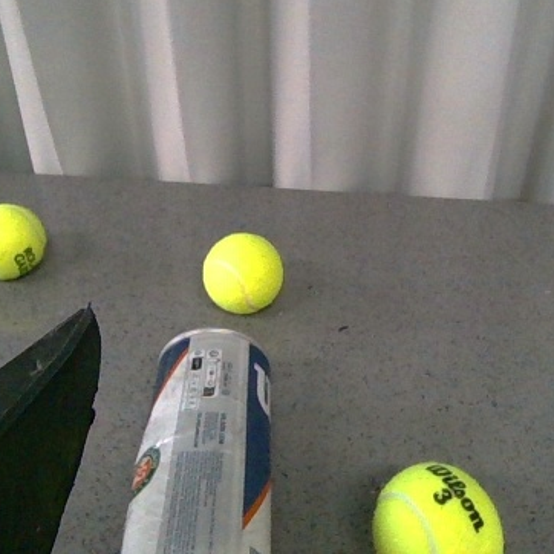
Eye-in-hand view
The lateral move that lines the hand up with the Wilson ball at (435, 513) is 0.062 metres right.
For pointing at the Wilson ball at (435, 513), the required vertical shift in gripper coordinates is down.
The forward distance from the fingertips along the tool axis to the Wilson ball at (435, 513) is 0.106 metres.
